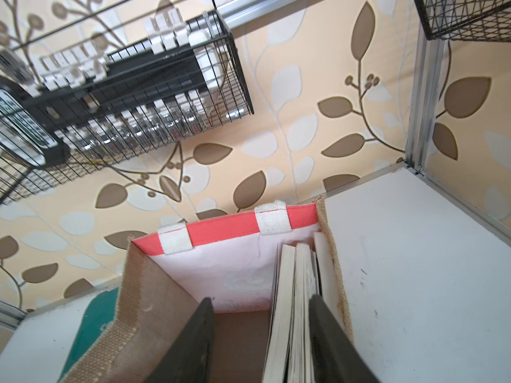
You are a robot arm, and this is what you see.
the bag @ x=335, y=271 camera depth (inches): 7.6
the bag @ x=335, y=271 horizontal offset from tool tip (inches): 2.7 right
